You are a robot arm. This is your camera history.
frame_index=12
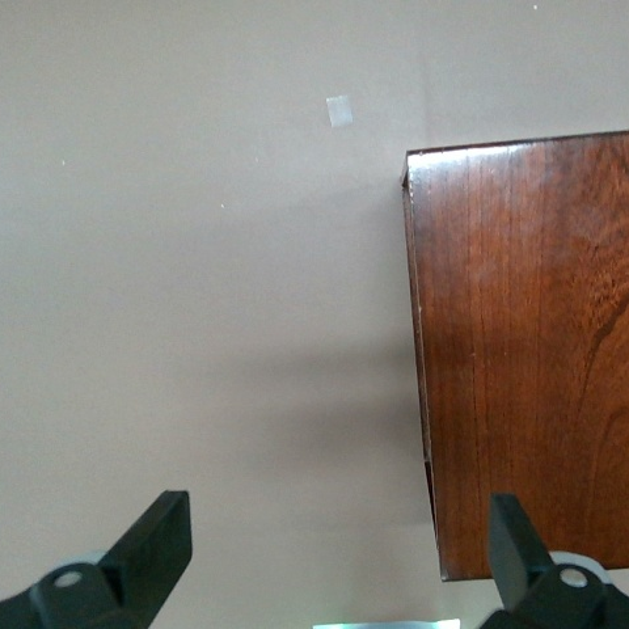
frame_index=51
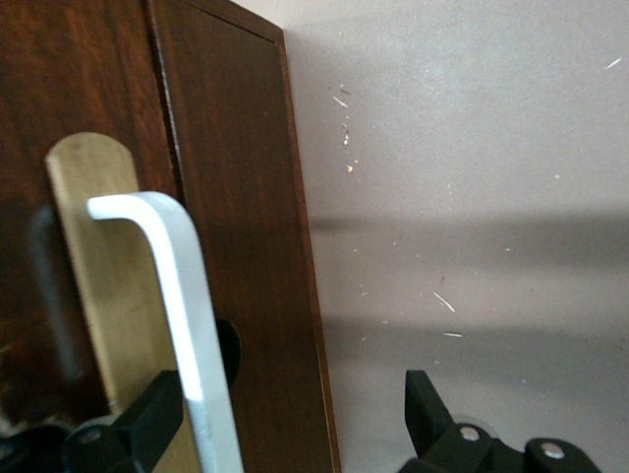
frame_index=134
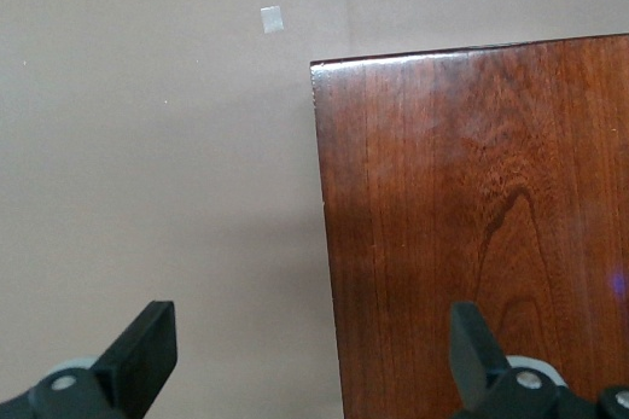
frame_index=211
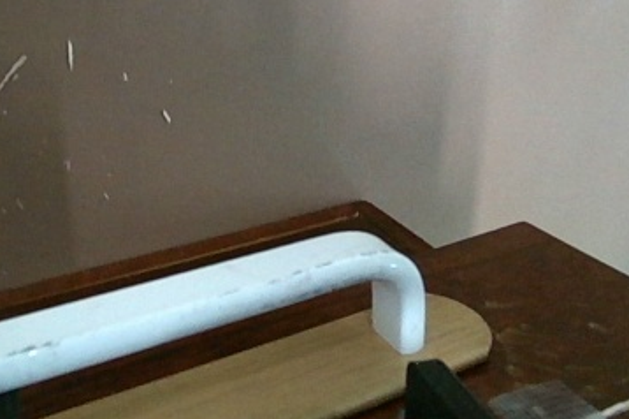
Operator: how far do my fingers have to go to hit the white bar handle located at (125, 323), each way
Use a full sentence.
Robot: Expressed in the hand's own frame, the displacement to the white bar handle located at (125, 323) is 0.013 m to the left, 0.028 m up and 0.036 m back.
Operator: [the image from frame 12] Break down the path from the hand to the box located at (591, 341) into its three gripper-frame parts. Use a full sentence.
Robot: The end effector reaches the box located at (591, 341) with its fingertips after moving 0.173 m to the right, 0.028 m up and 0.215 m forward.
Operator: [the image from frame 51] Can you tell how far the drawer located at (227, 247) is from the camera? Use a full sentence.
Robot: The camera is separated from the drawer located at (227, 247) by 0.189 m.
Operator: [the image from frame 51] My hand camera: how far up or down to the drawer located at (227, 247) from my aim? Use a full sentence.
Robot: In the gripper frame, the vertical correction needed to align with the drawer located at (227, 247) is 0.056 m up.
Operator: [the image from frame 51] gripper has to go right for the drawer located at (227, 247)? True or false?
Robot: False
